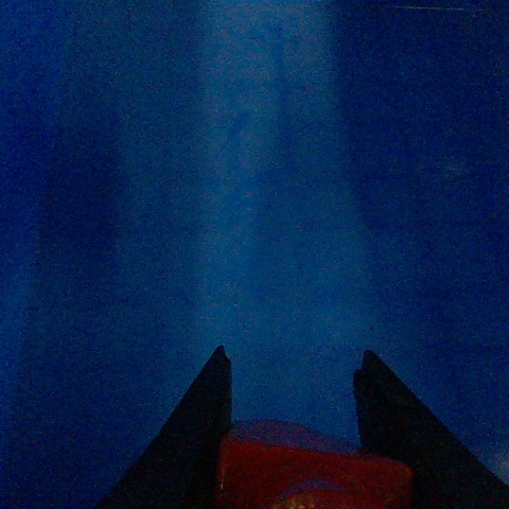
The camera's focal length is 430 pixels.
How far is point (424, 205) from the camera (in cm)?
23.4
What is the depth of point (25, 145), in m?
0.234
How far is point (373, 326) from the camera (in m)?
0.206
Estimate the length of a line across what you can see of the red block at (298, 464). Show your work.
True span: about 3.3 cm
Endpoints: (218, 464), (405, 464)
Apparent span = 405 - 218 = 187 px
